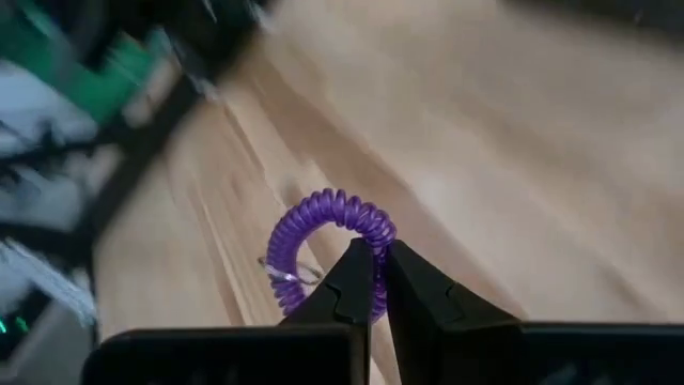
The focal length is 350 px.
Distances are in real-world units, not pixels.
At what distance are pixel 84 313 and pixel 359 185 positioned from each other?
0.428 meters

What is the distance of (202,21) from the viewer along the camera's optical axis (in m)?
0.392

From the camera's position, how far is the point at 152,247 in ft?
1.378

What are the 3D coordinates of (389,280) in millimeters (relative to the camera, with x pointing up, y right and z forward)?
(-22, 11, 88)

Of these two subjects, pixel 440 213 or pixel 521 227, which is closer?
pixel 521 227

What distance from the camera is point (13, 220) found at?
1.468 feet

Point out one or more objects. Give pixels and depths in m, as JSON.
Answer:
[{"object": "purple spring keychain", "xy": [325, 241], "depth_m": 0.263}]

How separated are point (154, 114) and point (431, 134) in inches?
16.26

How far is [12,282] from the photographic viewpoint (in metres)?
0.535

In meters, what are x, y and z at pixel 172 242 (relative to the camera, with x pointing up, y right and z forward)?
(-0.056, -0.199, 0.396)

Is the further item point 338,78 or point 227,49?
point 227,49

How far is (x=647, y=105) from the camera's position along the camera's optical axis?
169mm

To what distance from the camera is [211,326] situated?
12.22 inches

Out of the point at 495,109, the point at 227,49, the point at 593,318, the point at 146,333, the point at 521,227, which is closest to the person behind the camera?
the point at 146,333

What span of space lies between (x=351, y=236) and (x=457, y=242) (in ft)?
0.256

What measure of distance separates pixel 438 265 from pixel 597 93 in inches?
5.01

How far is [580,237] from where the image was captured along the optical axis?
0.556 feet

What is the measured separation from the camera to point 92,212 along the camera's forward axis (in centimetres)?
52.6
